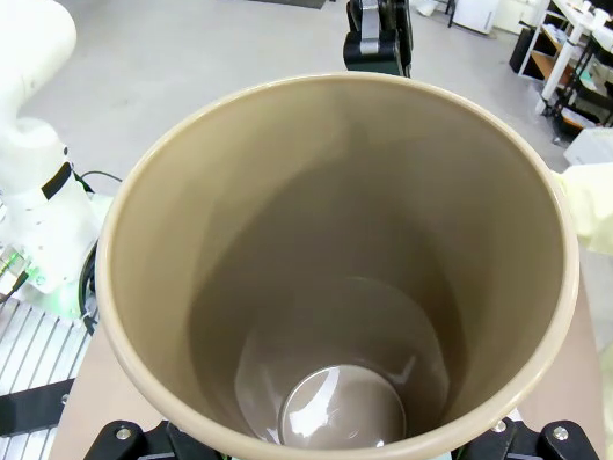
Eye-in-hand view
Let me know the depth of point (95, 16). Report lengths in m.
2.78 meters

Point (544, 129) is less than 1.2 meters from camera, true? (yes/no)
no

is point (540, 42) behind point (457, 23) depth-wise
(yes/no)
no

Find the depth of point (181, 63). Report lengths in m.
2.31 meters

